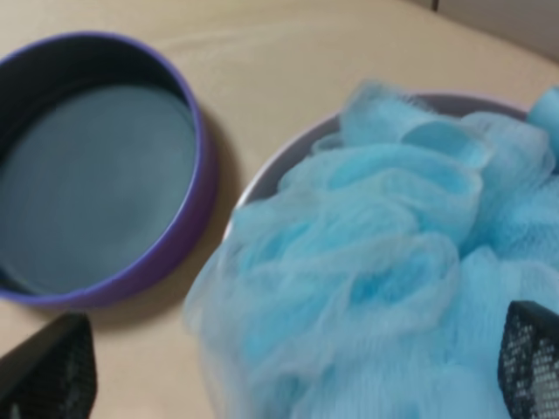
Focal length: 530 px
What's the camera depth reading for the point at 260,129 (cm)? Roughly is fine. Answer in JSON. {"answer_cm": 29}
Depth difference? the point at 384,33 vs. the bowl at 288,153. In cm, please. Roughly is fine. Answer in JSON. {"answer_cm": 9}
From this vantage point, how far off is the point at 347,92 (cm)? Roughly is fine. Answer in JSON. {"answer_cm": 29}
For the log: distance between the bowl at 288,153 and the point at 384,33 (cm)? Roughly is fine. Answer in JSON. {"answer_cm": 13}
What's the z-distance of the point at 478,79 from the camera (cm)? Roughly is fine. Answer in JSON. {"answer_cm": 28}
Which one is less deep in the scene, the point at 115,278 or the point at 333,33? Answer in JSON. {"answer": "point at 115,278"}
how far apart the point at 478,79 and the point at 333,33
In cm, please. Roughly is fine. Answer in JSON. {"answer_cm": 8}
